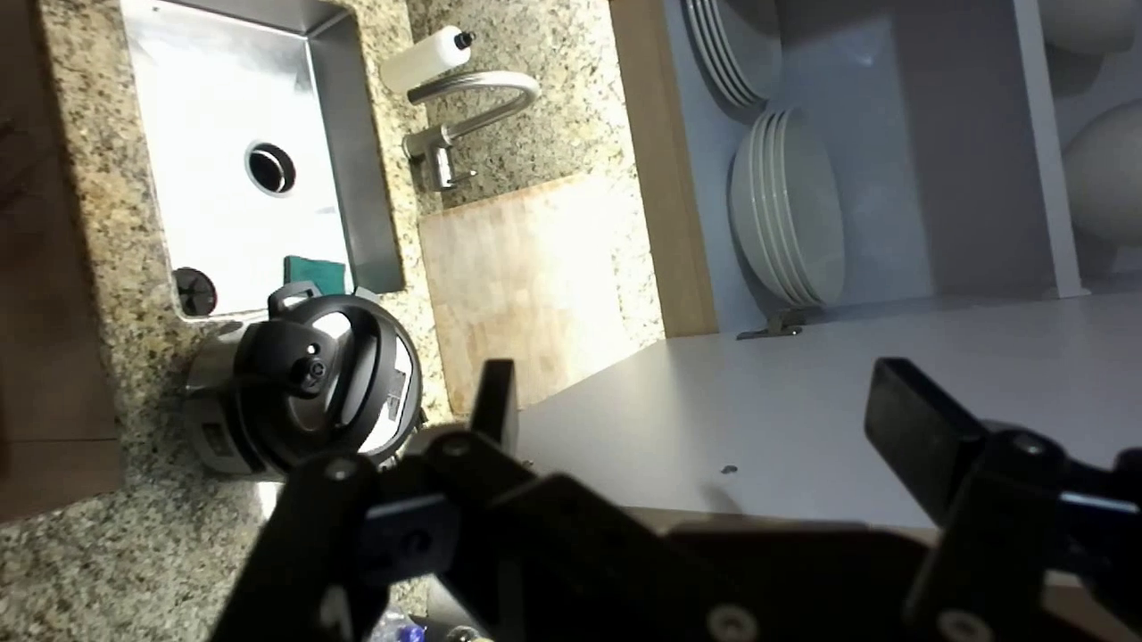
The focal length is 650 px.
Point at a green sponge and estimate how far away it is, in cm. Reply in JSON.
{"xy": [331, 270], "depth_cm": 121.5}
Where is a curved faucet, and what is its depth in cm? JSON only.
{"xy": [426, 144], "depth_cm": 119.3}
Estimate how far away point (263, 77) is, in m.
1.171
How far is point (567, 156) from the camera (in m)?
1.089
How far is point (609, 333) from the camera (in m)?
1.050
